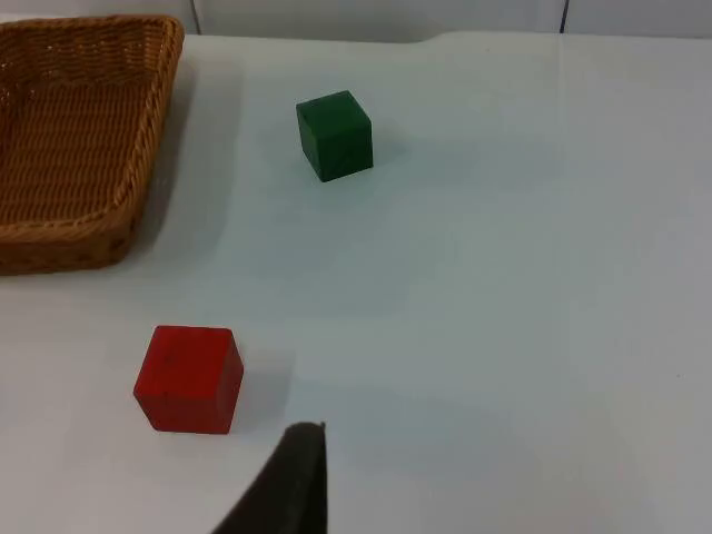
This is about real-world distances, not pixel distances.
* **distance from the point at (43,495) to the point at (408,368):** 23 centimeters
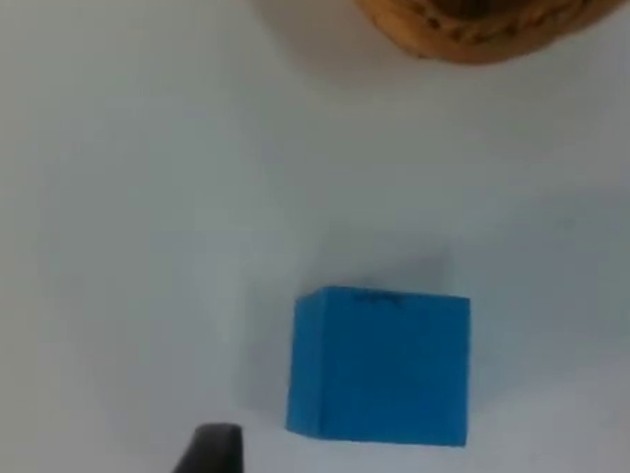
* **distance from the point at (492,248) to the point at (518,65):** 8 centimeters
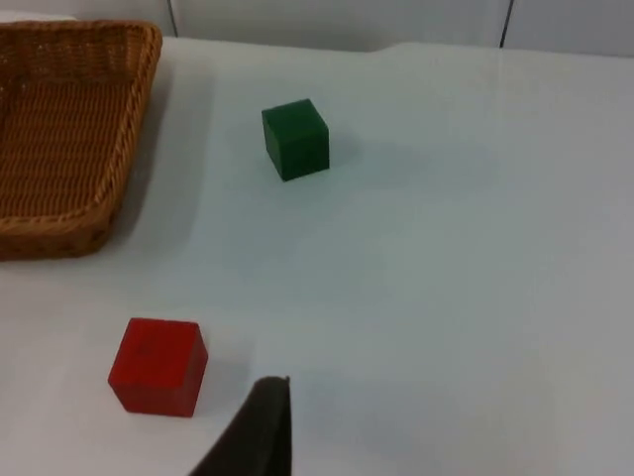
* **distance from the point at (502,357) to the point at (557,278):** 9 centimeters
